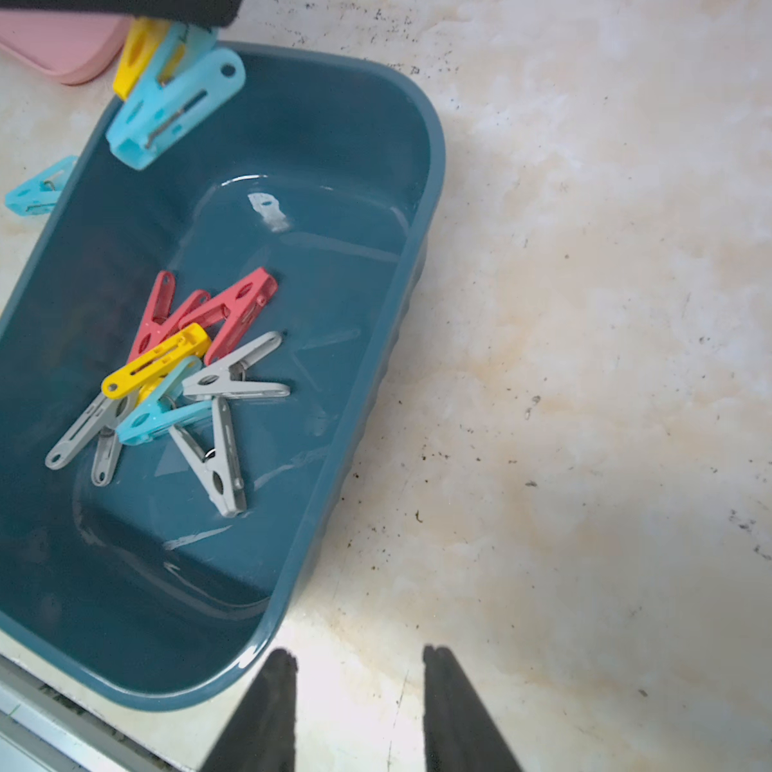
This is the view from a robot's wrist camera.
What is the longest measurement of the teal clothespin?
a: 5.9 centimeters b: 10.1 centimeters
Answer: a: 5.9 centimeters
